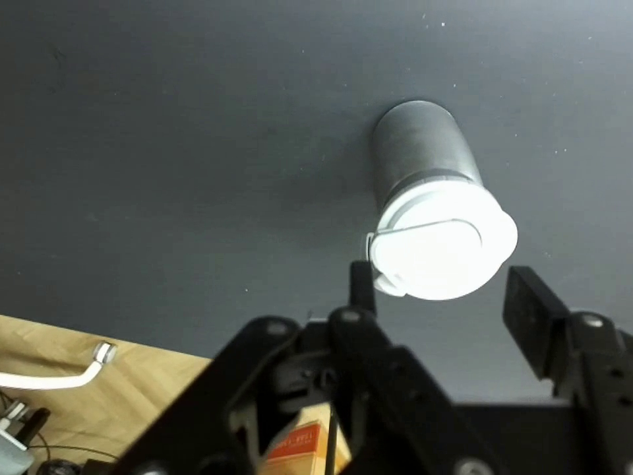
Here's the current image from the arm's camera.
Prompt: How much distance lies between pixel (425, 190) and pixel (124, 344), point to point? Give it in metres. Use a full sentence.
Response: The estimated distance from pixel (124, 344) to pixel (425, 190) is 1.552 m.

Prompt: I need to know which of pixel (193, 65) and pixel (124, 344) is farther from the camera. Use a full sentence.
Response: Seen from the camera, of pixel (193, 65) and pixel (124, 344) the further one is pixel (124, 344).

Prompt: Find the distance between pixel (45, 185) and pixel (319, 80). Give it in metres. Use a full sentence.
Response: From pixel (45, 185) to pixel (319, 80) it is 0.348 m.

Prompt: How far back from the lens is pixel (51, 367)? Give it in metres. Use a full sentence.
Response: The distance from the camera to pixel (51, 367) is 1.717 m.

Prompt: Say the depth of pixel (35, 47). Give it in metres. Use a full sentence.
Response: From where the picture was taken, pixel (35, 47) is about 0.525 m away.

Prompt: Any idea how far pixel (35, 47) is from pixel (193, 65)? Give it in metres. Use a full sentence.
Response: distance from pixel (35, 47) to pixel (193, 65) is roughly 0.163 m

